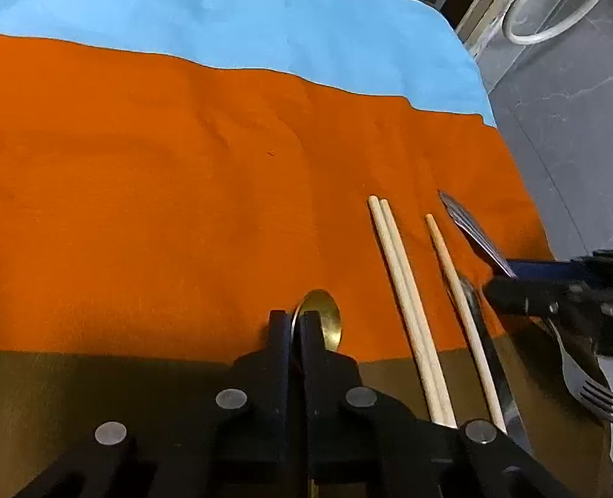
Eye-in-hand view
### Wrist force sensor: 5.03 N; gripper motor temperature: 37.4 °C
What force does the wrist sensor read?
5.03 N

### which one closer to camera, the spot at pixel 226,263 or the spot at pixel 367,402?
The spot at pixel 367,402 is nearer.

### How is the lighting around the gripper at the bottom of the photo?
Dim and shadowy

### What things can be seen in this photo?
Cloth, chopsticks, spoon, fork, black gripper, grey floor

### I need to know which of the orange cloth at 109,190 and the spot at 109,391 is farther from the camera.
The orange cloth is further.

### I'd like the distance from the camera to the light blue cloth at 148,1.
18.5 cm from the camera.

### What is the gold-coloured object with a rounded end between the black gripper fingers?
It is a spoon.

